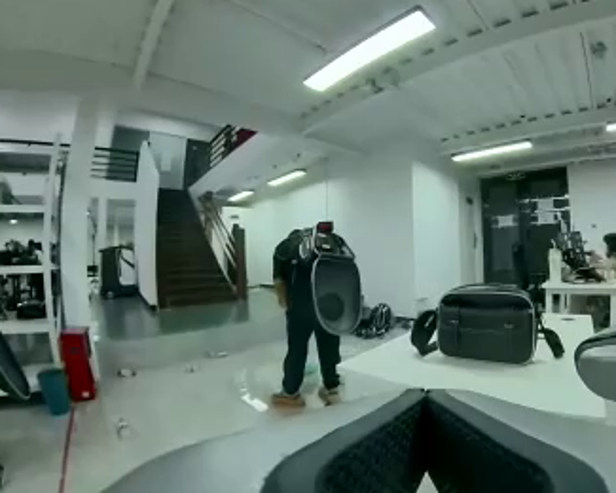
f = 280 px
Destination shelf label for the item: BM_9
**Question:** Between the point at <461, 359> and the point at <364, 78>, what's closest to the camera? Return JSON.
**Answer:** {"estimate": "point at <461, 359>"}

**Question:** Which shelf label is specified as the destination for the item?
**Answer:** BM_9

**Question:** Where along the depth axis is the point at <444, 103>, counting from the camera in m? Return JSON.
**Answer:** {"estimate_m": 2.93}

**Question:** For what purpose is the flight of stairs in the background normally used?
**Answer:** It is normally used for walking between different floors of a building.

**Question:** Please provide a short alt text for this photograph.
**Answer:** A person stands in a bright, white-walled indoor workspace near a table with a black bag on it.

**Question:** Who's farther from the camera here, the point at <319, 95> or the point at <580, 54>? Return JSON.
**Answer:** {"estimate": "point at <319, 95>"}

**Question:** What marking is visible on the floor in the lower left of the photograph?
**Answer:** A thin red line

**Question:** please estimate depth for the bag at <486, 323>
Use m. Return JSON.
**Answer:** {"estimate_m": 0.54}

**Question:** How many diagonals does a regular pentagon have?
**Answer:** Five diagonals

